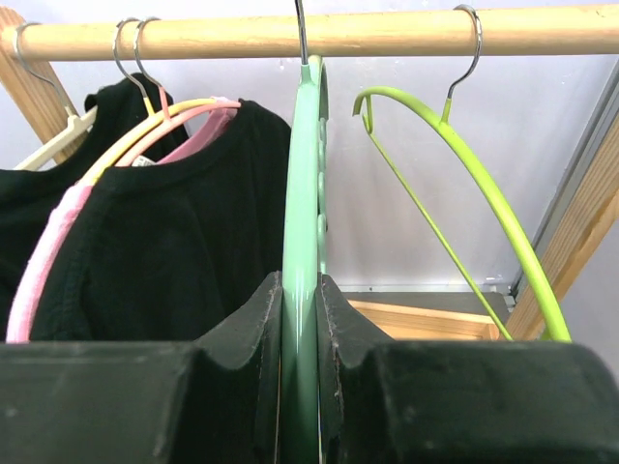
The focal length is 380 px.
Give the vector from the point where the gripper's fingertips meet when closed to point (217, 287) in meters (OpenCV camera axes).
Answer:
(-0.093, 0.038, 0.267)

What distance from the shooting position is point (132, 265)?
314mm

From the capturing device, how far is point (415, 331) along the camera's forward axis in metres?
0.71

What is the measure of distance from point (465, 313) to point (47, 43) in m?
0.69

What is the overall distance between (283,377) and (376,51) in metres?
0.24

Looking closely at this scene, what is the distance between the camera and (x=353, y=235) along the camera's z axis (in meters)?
0.74

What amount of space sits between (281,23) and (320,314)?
9.53 inches

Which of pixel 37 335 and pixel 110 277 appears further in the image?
pixel 110 277

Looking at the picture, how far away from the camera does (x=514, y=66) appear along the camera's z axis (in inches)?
19.88

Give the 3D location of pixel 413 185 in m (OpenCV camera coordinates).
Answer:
(0.186, -0.087, 0.646)

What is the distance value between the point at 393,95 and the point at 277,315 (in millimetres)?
317

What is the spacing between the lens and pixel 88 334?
271 millimetres

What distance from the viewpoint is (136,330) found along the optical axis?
31.5 centimetres

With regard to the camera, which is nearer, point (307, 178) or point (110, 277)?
point (307, 178)

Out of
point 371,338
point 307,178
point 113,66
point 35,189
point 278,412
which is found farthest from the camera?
point 113,66

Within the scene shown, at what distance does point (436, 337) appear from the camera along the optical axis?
70.5 centimetres

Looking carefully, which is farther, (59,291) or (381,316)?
(381,316)

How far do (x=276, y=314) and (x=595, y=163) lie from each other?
0.34m

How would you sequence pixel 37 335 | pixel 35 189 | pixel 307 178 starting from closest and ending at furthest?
pixel 307 178
pixel 37 335
pixel 35 189

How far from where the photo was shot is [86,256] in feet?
0.90

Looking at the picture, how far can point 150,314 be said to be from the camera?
33.2cm

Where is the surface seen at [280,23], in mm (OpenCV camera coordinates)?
(-17, -152, 270)

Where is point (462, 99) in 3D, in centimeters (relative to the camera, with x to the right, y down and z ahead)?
(22.7, -19.7, 54.1)

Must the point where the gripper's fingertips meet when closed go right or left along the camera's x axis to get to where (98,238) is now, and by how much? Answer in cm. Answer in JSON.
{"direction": "left", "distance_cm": 15.2}

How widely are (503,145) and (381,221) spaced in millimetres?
235

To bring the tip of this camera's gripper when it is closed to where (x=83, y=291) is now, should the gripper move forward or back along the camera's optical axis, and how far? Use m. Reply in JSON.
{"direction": "forward", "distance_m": 0.119}

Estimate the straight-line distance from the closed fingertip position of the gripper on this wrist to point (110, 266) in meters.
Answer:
0.20
